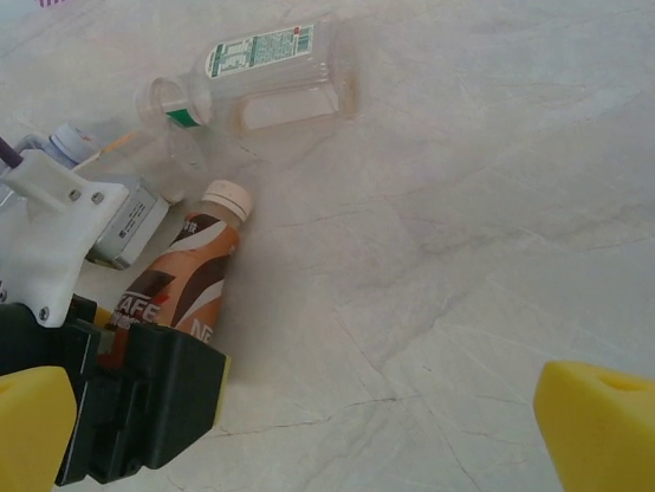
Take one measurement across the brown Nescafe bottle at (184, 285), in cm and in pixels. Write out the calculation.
Actual size ≈ 5.0 cm
Edges: (153, 261), (218, 312)
Size in the image = √((218 − 153)² + (312 − 261)²) = 83 px
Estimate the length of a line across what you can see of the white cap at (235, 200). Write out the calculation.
Actual size ≈ 3.1 cm
Edges: (209, 187), (251, 208)
Size in the image = √((251 − 209)² + (208 − 187)²) = 47 px
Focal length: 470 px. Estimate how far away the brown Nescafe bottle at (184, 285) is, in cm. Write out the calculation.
Distance from the camera = focal length × actual size / size in the image = 470 × 5.0 / 83 = 28.3 cm
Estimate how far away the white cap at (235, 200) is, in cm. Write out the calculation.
Distance from the camera = focal length × actual size / size in the image = 470 × 3.1 / 47 = 31.0 cm
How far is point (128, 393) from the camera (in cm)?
19.3
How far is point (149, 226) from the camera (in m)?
0.261
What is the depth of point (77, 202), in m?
0.223
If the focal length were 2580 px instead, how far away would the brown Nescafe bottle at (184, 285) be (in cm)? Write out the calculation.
Distance from the camera = focal length × actual size / size in the image = 2580 × 5.0 / 83 = 155.4 cm
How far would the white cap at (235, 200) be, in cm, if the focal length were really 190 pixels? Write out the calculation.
Distance from the camera = focal length × actual size / size in the image = 190 × 3.1 / 47 = 12.5 cm
